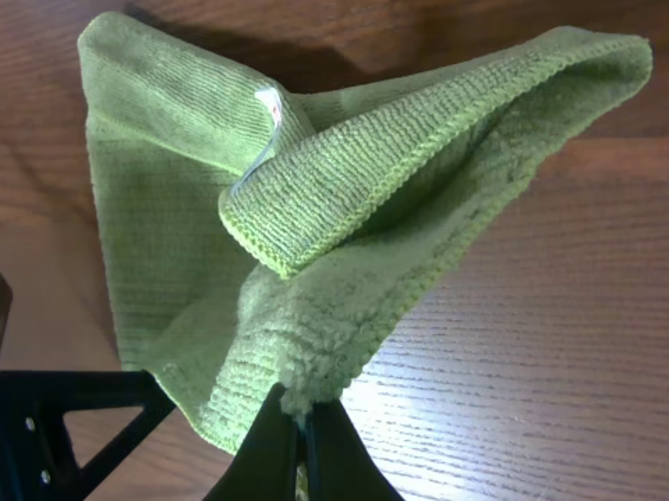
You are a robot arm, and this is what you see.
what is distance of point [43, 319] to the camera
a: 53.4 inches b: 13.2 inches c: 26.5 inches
b
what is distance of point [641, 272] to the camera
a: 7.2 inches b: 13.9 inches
a
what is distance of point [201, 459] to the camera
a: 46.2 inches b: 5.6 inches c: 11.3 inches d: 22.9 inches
c
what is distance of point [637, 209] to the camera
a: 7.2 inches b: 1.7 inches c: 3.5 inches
a
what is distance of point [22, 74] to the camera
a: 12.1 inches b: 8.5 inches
a
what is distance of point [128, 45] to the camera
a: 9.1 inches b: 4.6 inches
a
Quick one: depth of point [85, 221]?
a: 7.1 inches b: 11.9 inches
b
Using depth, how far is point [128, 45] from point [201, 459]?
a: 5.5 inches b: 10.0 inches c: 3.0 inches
b
